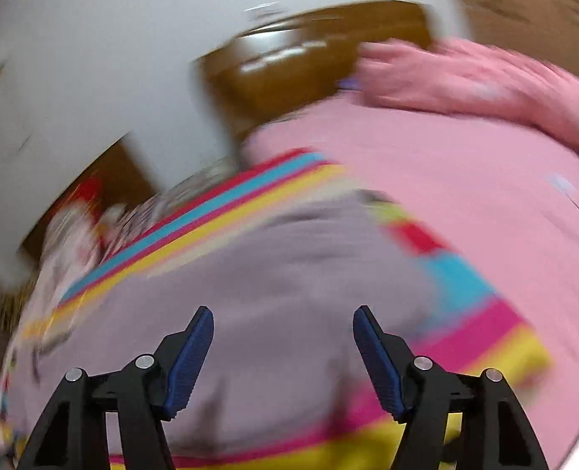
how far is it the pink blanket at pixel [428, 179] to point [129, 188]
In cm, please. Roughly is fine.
around 174 cm

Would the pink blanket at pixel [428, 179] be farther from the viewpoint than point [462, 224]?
yep

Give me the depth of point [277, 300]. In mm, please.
around 219 mm

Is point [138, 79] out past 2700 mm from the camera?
nope

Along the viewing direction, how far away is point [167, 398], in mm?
around 59 mm

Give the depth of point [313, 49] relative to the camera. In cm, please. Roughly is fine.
around 130 cm

